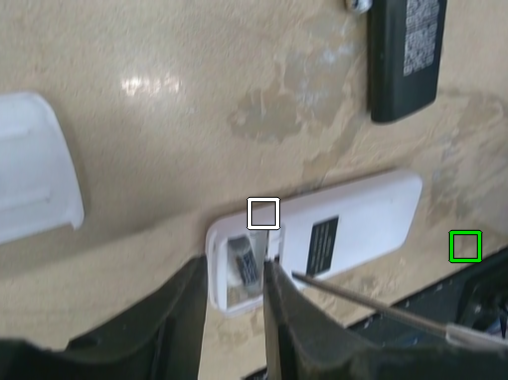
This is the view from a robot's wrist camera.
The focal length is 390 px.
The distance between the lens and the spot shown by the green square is thirty-four centimetres.
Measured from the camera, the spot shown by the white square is eighteen centimetres away.
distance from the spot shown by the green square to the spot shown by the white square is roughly twenty-five centimetres
